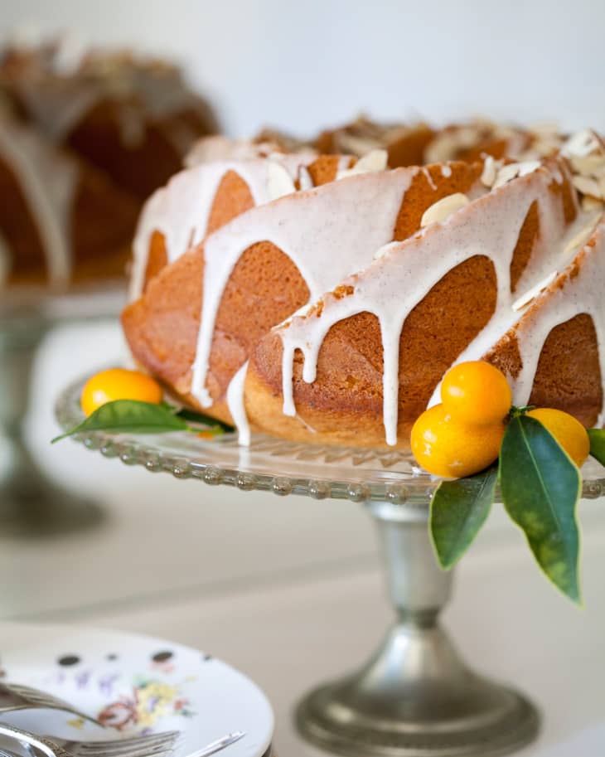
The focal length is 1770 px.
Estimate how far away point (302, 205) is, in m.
0.638
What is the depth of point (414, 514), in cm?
70.3
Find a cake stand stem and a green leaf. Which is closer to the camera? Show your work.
Cake stand stem: at (415, 672), depth ≈ 73.7 cm
Green leaf: at (543, 498), depth ≈ 56.2 cm
Depths: 56.2 < 73.7
Answer: green leaf
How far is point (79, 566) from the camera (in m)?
0.968
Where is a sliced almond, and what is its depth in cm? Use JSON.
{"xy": [366, 164], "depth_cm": 64.7}
